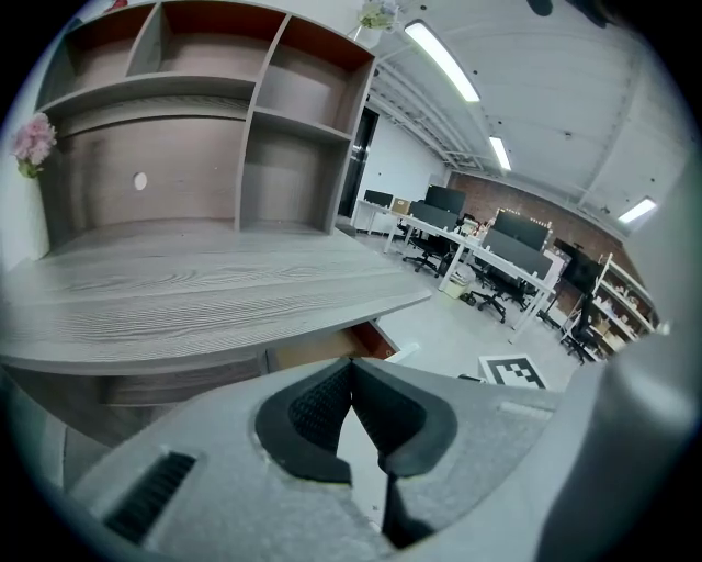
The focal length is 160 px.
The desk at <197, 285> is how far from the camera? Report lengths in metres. Estimated at 0.16 meters.
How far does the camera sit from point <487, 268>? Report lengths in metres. 2.01 meters.
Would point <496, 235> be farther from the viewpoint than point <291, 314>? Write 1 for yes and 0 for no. 1
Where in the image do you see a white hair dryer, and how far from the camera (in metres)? I can't spot any white hair dryer.
